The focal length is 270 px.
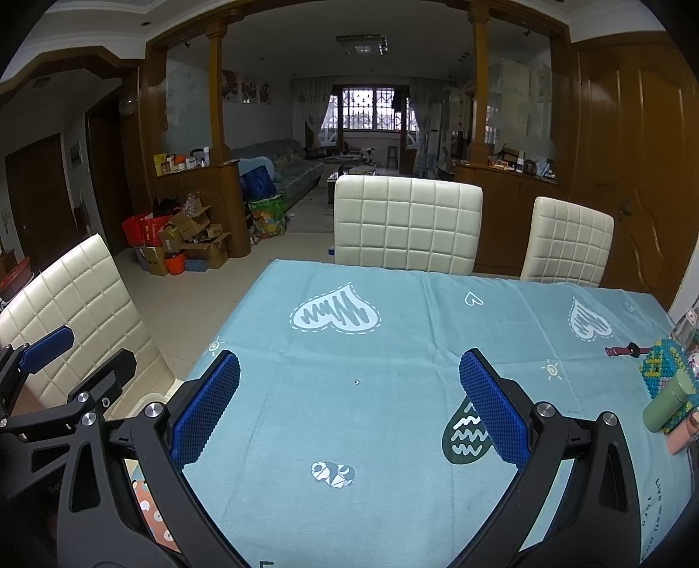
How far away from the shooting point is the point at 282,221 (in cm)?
268.7

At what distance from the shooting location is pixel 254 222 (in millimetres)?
2536

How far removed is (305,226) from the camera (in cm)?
291.1

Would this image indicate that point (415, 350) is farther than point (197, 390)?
Yes

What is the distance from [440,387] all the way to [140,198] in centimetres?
288.4

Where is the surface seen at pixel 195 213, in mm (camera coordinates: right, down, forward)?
(-1263, -550, 1923)

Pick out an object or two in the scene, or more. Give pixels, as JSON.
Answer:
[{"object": "green bottle", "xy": [671, 403]}, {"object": "dark red strap", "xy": [624, 349]}]

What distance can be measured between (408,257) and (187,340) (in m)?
1.435

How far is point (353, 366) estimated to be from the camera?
1.312 ft

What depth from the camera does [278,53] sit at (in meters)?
2.986

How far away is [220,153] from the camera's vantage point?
186.6 cm

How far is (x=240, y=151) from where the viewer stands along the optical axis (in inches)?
132.87

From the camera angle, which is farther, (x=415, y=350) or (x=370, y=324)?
(x=370, y=324)

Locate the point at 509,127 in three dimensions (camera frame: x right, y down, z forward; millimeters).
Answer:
(1371, -1310, 1729)

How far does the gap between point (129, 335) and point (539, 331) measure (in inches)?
37.35

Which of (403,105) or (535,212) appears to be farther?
(403,105)

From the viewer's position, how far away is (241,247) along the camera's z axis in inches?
90.29

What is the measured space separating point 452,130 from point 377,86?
1.926 metres
